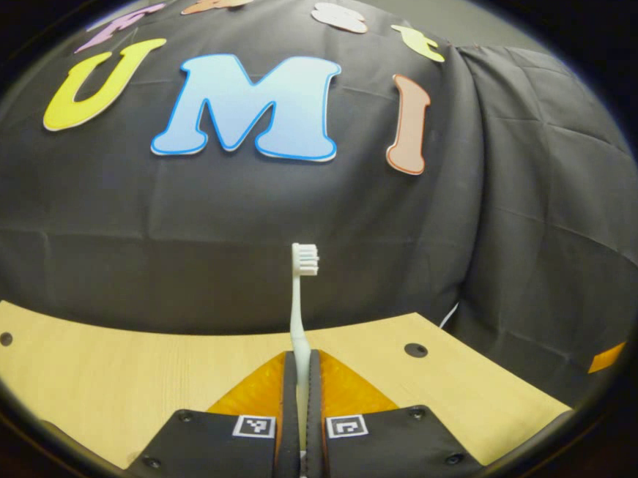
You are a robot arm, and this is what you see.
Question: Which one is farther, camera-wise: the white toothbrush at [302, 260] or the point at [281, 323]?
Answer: the point at [281, 323]

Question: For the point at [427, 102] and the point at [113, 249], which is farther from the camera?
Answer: the point at [427, 102]

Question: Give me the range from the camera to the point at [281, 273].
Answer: 51.4 cm

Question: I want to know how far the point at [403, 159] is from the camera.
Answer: 57.0 cm

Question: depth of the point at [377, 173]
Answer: 55.4 cm

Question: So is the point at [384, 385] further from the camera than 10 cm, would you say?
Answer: yes

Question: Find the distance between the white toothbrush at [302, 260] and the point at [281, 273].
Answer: 37.2 cm

